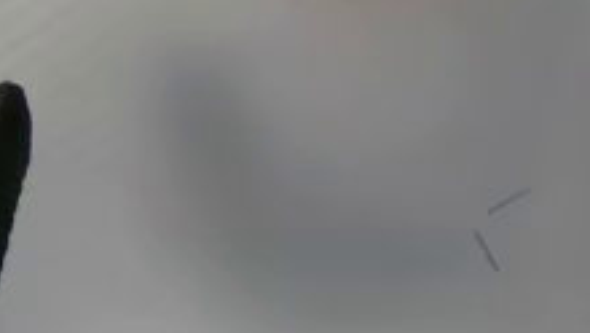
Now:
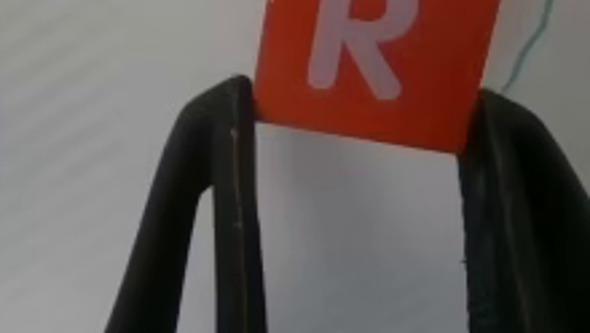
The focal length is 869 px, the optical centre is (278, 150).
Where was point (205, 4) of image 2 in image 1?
out of view
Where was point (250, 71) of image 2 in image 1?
out of view
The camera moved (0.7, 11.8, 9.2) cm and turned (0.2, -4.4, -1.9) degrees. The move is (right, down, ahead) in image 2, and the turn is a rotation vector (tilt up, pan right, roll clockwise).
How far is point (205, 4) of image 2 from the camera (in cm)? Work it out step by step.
Match in image 1: out of view, so can't triangulate
Depth ≈ 14.6 cm
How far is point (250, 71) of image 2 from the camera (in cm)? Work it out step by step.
Match in image 1: out of view, so can't triangulate
Depth ≈ 14.9 cm
